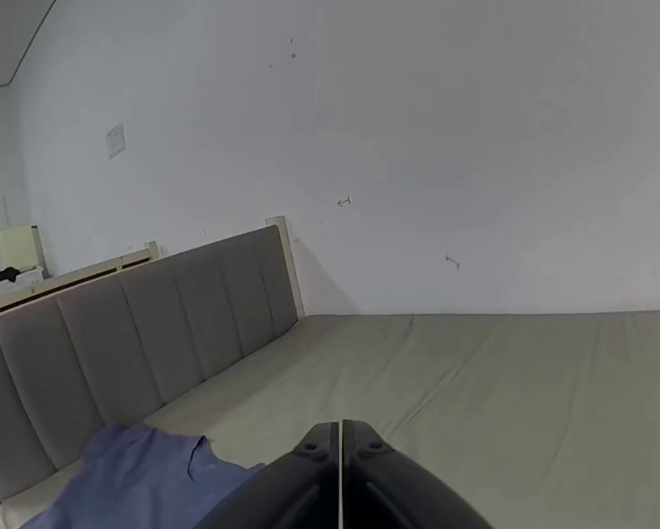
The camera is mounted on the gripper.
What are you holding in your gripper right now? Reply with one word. Nothing
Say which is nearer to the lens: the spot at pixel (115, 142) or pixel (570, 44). pixel (570, 44)
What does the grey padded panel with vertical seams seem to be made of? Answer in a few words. Padded upholstery fabric
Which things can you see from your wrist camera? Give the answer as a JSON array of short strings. ["bed with a grey headboard", "beige sheet", "blue garment", "white wall", "small square on the wall", "black gripper"]
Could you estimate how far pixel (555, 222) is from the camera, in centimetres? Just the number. 87.6
